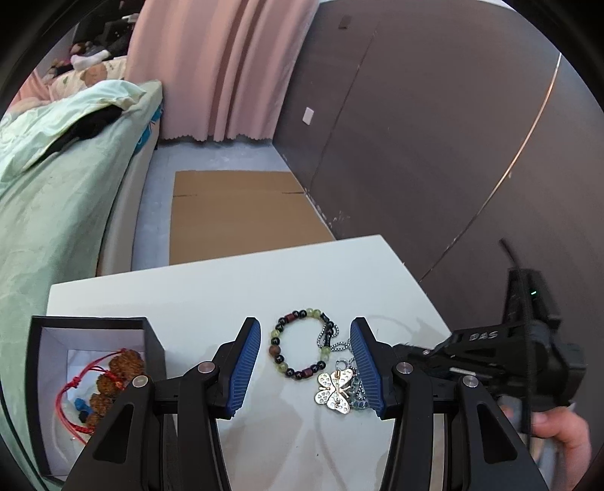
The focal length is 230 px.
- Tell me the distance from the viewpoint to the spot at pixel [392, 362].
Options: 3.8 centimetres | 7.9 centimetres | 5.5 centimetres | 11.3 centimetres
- 7.9 centimetres
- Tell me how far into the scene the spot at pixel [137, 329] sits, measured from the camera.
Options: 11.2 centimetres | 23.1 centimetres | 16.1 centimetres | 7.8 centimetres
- 11.2 centimetres
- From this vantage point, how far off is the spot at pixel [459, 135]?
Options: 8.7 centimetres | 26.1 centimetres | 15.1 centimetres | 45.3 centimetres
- 45.3 centimetres
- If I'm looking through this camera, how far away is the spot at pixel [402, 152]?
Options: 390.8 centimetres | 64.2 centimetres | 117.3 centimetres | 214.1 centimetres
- 64.2 centimetres
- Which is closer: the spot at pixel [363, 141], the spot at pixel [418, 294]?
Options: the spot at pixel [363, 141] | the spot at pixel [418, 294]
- the spot at pixel [418, 294]
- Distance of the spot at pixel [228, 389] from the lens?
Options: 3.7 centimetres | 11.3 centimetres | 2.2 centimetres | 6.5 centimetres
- 6.5 centimetres
